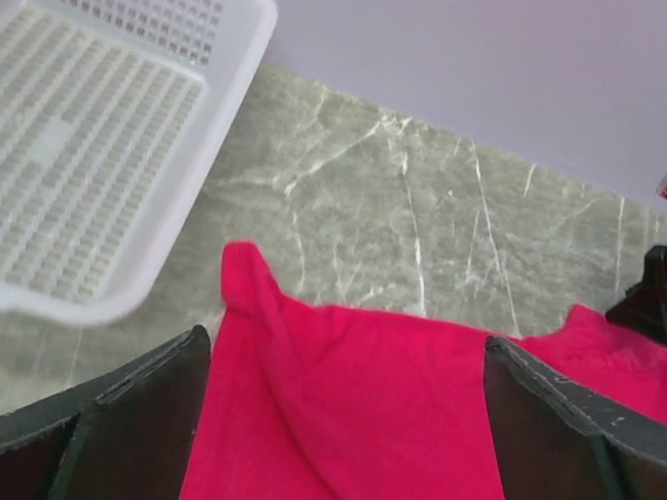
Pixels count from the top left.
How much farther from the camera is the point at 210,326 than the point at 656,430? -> 36.3 cm.
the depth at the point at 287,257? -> 49.7 cm.
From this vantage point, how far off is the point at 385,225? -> 55.4 cm.
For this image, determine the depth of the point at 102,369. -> 40.0 cm.
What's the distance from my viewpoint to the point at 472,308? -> 54.2 cm.
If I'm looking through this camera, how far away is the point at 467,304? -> 54.2 cm.
